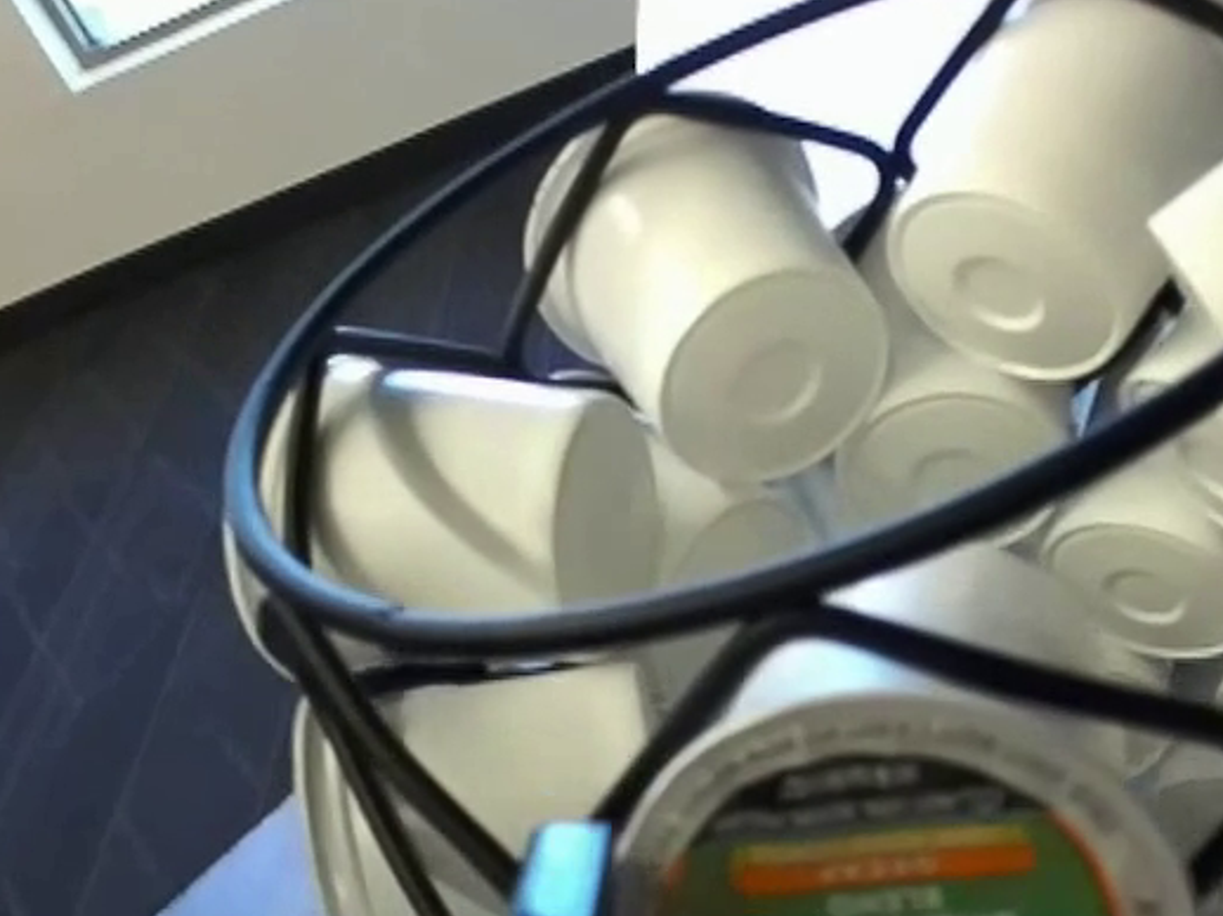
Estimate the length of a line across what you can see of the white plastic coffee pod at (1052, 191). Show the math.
True size ≈ 5.5 cm
Edges: (951, 343), (1170, 15)
Size in pixels = √((1170 − 951)² + (343 − 15)²) = 394 px
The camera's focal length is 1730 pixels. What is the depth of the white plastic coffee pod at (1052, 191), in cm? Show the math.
Depth = focal length × true size ÷ size in pixels = 1730 × 5.5 ÷ 394 = 24.1 cm
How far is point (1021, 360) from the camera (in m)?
0.250
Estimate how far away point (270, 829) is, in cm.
227.1
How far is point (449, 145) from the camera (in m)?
3.988
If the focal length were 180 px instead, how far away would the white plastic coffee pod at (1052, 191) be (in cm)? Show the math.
Depth = focal length × true size ÷ size in pixels = 180 × 5.5 ÷ 394 = 2.5 cm
